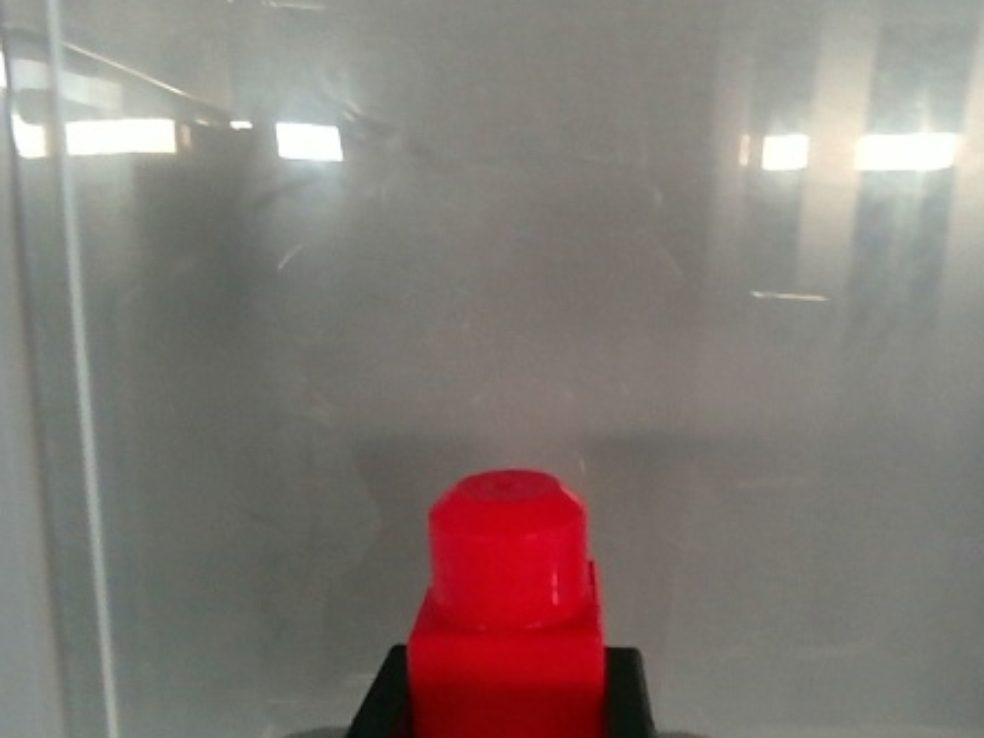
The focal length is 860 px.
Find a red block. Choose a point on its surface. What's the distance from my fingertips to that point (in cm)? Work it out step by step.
Where the fingertips would meet: pixel (512, 731), depth ≈ 16.4 cm
Red block: pixel (509, 675), depth ≈ 13.1 cm
Ahead = object depth − fingertip depth = 13.1 − 16.4 = -3.3 cm
Right of the fingertips ≈ 0.2 cm
Down from the fingertips ≈ -2.1 cm
Straight-line distance = √(ahead² + right² + down²) = √((-3.3)² + 0.2² + (-2.1)²) = 3.9 cm
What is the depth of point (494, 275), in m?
0.179
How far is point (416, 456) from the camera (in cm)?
18.9
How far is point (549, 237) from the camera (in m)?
0.177
